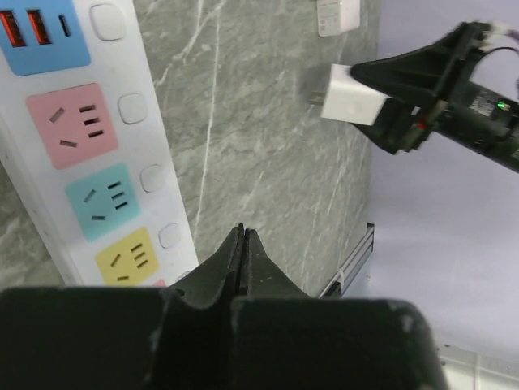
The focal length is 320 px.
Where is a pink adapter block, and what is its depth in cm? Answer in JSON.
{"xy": [70, 118], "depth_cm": 14.8}
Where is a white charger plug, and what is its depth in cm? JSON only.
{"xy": [337, 15], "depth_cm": 34.4}
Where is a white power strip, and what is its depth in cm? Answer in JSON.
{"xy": [85, 156], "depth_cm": 15.7}
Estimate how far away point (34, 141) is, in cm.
13.8
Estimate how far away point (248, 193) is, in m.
0.320
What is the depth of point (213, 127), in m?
0.264
